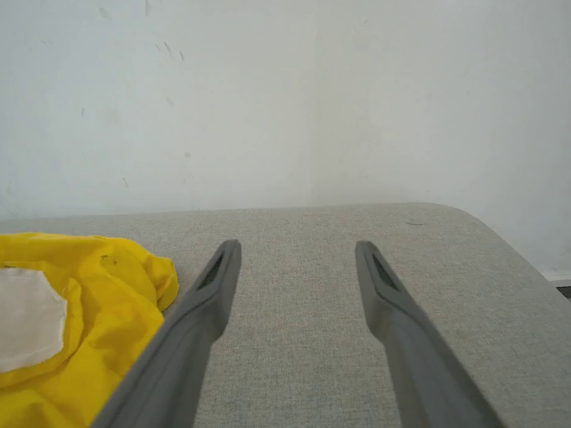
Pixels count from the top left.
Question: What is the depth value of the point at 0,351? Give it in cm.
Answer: 16.3 centimeters

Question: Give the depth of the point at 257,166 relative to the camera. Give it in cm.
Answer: 52.7 centimeters

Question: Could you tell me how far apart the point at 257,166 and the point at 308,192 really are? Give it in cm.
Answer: 10.5 centimeters

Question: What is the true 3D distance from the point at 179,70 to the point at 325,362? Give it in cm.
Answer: 43.7 centimeters

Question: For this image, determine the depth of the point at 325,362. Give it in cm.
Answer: 21.1 centimeters

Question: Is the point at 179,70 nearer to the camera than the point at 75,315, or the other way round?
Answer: The point at 75,315

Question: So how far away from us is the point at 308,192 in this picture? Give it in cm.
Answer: 55.4 centimeters

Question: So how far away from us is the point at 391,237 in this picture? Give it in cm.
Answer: 34.9 centimeters

